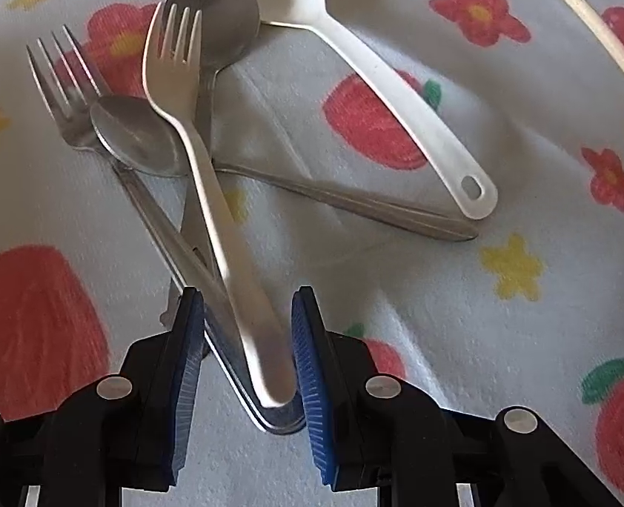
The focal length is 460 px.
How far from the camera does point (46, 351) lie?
0.13m

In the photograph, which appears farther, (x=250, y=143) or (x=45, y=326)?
(x=250, y=143)

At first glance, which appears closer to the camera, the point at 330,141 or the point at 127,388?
the point at 127,388

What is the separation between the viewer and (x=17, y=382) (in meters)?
0.12

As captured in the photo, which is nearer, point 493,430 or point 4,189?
point 493,430

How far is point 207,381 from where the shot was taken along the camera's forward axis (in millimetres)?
133

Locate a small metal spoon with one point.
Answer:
(135, 144)

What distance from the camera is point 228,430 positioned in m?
0.13

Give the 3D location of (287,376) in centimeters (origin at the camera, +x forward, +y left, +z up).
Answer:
(13.3, 0.7, -3.7)

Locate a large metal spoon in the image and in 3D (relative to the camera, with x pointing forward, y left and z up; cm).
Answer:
[224, 10], at (16.6, 3.4, 10.0)

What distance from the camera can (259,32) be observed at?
184mm

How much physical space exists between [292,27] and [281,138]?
62mm

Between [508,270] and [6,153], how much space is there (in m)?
0.20

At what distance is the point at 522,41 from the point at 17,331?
0.861 feet

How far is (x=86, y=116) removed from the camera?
0.518 ft

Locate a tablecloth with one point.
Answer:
(510,351)

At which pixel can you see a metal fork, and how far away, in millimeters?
[69,99], 162 millimeters

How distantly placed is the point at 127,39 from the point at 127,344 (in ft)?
0.44

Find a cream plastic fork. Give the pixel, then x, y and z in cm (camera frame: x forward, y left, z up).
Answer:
[197,156], at (14.8, 3.8, 3.3)

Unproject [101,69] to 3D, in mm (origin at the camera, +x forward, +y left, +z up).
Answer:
(169, 90, 78)

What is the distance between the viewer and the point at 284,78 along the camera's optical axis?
17.6 cm

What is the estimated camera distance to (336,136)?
0.553ft
